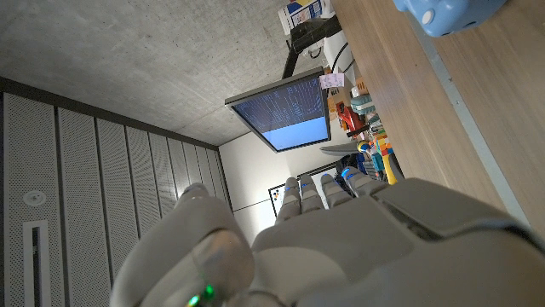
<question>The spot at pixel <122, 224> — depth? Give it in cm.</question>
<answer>128.0</answer>
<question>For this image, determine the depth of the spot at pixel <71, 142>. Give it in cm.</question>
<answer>117.0</answer>
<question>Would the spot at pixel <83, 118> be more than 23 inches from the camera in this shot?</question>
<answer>yes</answer>
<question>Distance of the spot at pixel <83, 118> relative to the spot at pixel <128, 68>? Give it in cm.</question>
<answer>46.5</answer>
